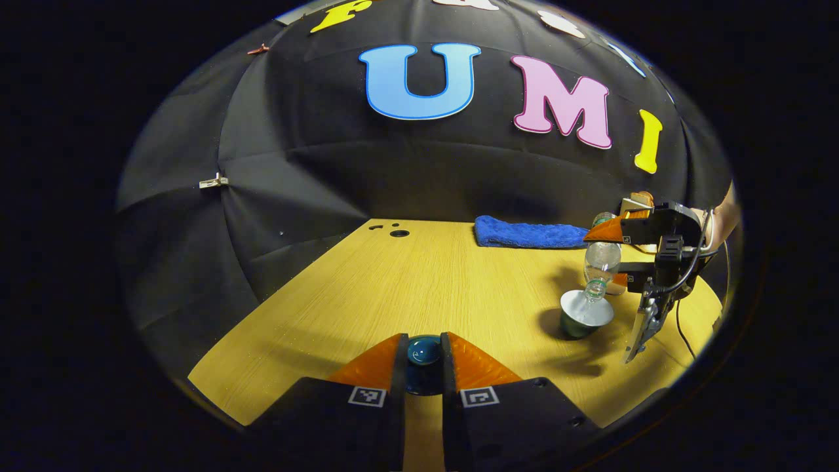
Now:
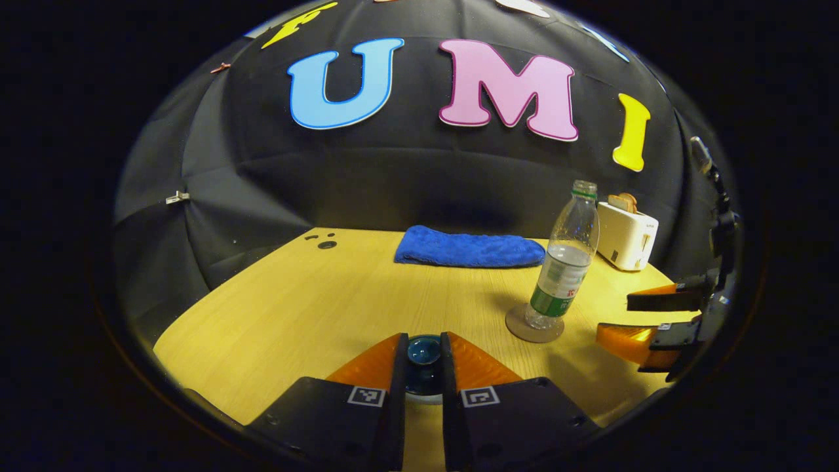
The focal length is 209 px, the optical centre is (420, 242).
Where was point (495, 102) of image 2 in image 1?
[555, 114]
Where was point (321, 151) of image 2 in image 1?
[396, 141]
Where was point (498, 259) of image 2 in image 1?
[561, 242]
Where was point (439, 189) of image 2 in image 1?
[507, 183]
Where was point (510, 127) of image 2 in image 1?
[565, 136]
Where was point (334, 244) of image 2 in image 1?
[406, 232]
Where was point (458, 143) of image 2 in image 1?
[526, 145]
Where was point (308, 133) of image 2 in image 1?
[383, 122]
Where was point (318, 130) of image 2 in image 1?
[401, 120]
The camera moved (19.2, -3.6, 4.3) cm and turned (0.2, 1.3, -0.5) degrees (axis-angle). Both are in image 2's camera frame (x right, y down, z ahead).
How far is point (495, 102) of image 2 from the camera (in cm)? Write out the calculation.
Match in image 1: (555, 114)
Lens distortion: too large to triangulate
Depth by eye ≈ 34.9 cm
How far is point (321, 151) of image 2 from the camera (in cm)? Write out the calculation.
Match in image 1: (396, 141)
Lens distortion: too large to triangulate
Depth by eye ≈ 47.0 cm
